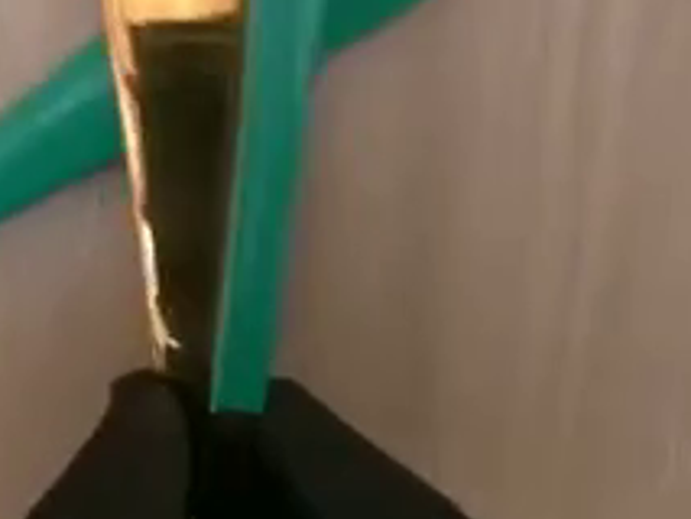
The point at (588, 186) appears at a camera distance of 0.110 m.
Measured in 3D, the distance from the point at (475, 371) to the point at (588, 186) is 0.021 m.
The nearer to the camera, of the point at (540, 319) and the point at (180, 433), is the point at (180, 433).
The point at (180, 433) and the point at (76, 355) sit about 0.019 m from each other.
